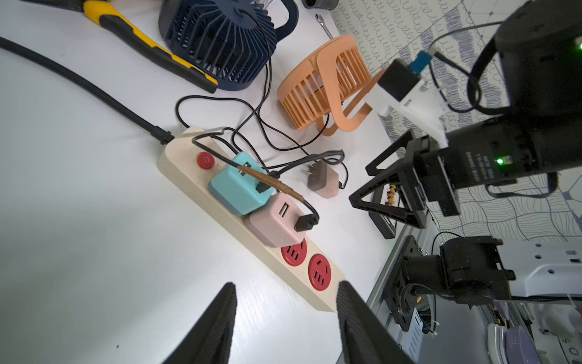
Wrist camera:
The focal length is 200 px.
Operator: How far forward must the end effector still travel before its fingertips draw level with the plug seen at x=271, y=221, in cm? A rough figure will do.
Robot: 7cm
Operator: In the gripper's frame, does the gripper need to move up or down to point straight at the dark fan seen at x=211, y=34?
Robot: Up
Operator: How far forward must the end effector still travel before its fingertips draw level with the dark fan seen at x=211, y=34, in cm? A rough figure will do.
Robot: 20cm
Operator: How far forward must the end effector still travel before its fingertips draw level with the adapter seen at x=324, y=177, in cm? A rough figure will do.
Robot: 21cm
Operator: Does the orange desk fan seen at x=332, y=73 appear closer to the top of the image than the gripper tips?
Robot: Yes
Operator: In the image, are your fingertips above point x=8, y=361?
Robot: Yes
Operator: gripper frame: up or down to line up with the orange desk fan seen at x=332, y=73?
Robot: Up
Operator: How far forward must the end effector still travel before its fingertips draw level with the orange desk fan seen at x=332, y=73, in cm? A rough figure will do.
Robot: 22cm
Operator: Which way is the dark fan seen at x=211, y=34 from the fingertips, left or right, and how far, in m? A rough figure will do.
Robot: Left: 0.08m
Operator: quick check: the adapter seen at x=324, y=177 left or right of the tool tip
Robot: Right
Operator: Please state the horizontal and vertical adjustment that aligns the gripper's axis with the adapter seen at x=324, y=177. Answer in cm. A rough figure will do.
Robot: Right: 6cm, down: 5cm
